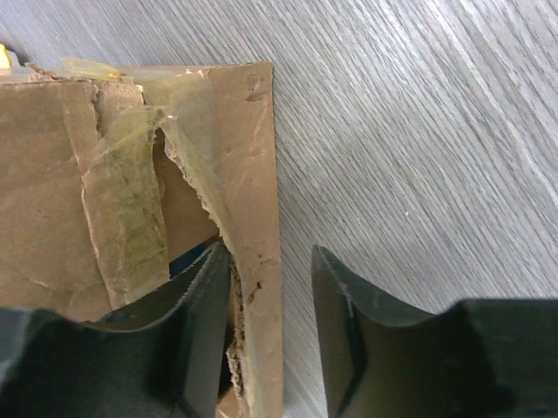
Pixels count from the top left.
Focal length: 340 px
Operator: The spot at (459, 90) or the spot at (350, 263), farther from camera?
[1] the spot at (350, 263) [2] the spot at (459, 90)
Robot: [1] the spot at (350, 263)
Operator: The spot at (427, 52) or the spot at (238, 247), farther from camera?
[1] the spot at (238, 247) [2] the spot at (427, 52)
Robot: [1] the spot at (238, 247)
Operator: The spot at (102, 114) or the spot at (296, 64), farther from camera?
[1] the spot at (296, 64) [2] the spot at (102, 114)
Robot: [1] the spot at (296, 64)
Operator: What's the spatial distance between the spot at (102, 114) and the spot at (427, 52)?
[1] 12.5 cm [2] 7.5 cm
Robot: [1] 12.5 cm
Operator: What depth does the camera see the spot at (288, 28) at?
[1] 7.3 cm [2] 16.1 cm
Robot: [2] 16.1 cm
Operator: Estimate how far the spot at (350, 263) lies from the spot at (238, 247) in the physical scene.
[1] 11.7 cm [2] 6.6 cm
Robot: [2] 6.6 cm
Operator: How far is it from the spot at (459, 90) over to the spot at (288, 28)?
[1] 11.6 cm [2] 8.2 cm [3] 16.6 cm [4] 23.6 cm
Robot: [2] 8.2 cm
